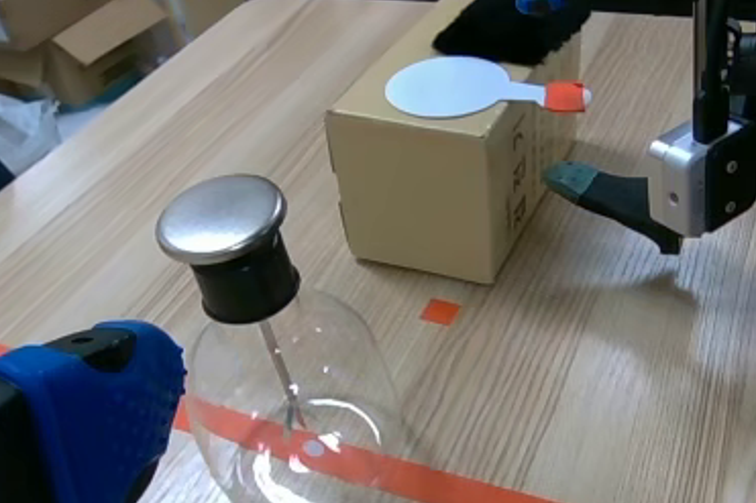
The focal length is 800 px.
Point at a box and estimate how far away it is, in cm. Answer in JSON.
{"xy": [441, 196], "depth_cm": 45.2}
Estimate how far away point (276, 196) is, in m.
0.303
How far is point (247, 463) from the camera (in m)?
0.343
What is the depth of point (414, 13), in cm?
79.2
